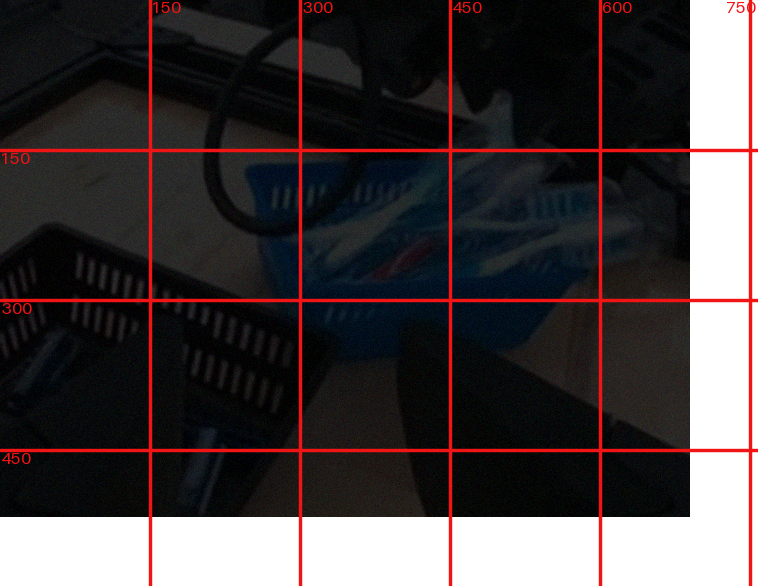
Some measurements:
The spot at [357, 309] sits 39.3cm from the camera.
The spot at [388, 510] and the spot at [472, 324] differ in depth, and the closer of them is the spot at [388, 510].
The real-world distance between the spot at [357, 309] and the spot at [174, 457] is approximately 29.6cm.
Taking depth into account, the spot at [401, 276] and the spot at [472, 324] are 4.9cm apart.
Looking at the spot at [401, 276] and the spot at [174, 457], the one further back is the spot at [401, 276].
